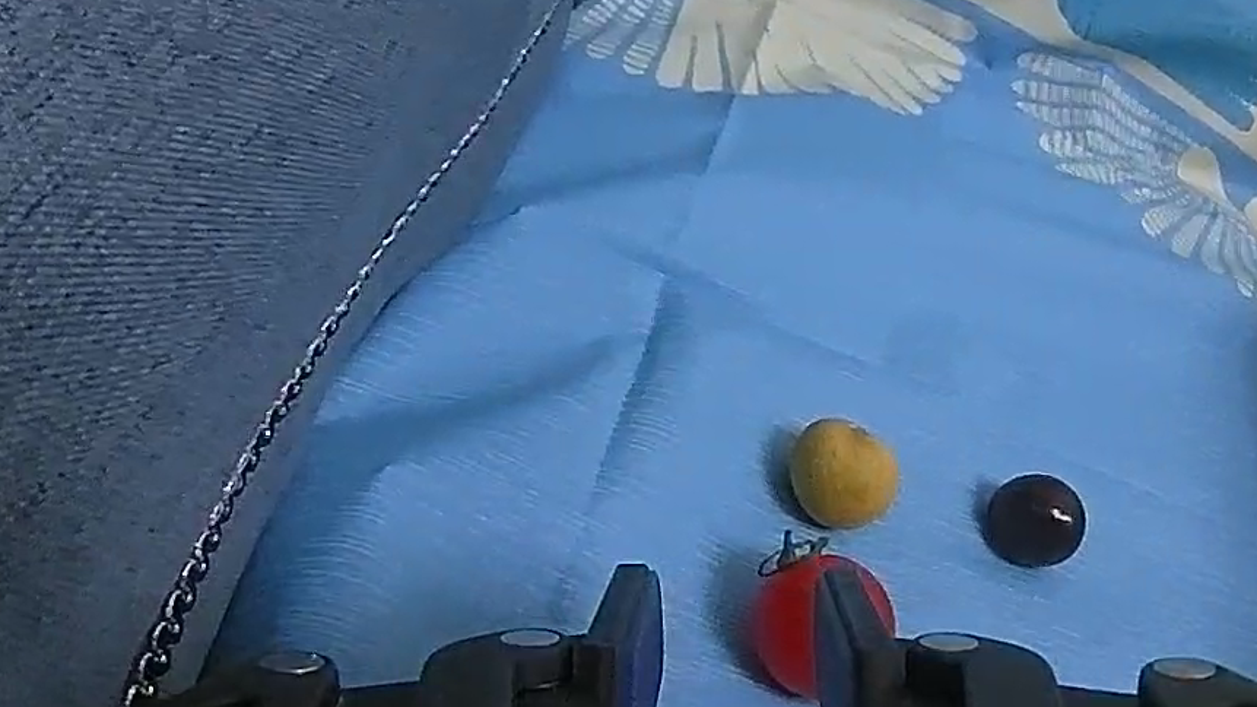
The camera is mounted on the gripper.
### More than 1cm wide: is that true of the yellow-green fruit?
Yes

